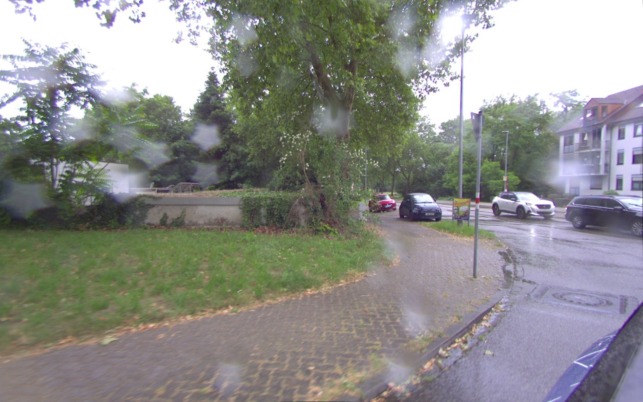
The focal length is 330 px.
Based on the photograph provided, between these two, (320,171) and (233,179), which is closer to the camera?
(320,171)

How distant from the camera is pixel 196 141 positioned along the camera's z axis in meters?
42.4

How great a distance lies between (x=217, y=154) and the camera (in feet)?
125

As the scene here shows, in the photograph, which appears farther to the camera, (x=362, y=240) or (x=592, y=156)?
(x=592, y=156)

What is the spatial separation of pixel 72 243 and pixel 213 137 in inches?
1269

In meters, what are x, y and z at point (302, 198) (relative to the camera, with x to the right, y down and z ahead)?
(-0.41, 0.03, 9.70)

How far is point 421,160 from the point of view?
66100 mm

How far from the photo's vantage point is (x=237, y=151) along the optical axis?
36.9 metres

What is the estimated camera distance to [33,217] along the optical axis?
9128 mm

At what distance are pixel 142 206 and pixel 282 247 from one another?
16.5 feet

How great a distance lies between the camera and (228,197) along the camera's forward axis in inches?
385

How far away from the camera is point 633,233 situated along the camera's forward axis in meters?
12.5

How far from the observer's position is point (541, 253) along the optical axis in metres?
8.85

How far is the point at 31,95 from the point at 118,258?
739 centimetres

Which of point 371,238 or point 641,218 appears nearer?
point 371,238

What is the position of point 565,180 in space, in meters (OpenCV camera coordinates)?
(37.25, -2.44, 49.95)

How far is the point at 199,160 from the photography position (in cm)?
3868

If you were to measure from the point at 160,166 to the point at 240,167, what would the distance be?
941cm

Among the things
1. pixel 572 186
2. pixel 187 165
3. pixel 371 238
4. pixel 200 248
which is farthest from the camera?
pixel 572 186

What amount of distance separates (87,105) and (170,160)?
31731 millimetres

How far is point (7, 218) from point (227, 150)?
27854mm

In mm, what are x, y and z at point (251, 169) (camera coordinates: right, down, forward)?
(-6970, -2873, 35056)

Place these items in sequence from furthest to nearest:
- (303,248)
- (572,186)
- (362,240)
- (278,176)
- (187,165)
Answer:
(572,186) → (187,165) → (278,176) → (362,240) → (303,248)
